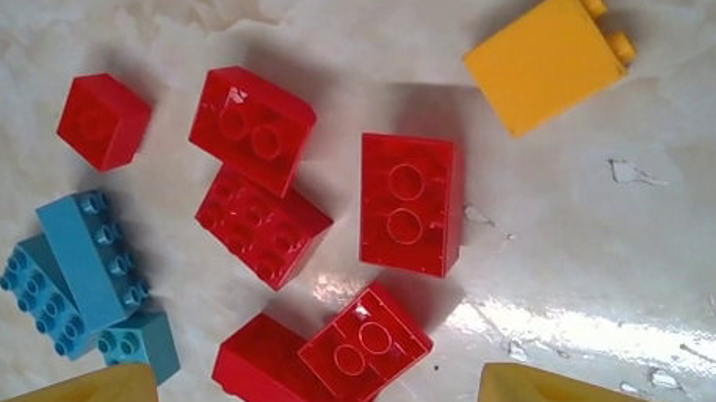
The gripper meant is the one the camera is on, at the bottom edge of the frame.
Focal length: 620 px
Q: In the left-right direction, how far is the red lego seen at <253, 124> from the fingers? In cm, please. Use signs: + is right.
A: -2.3
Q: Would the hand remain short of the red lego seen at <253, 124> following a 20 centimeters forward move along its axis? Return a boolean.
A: False
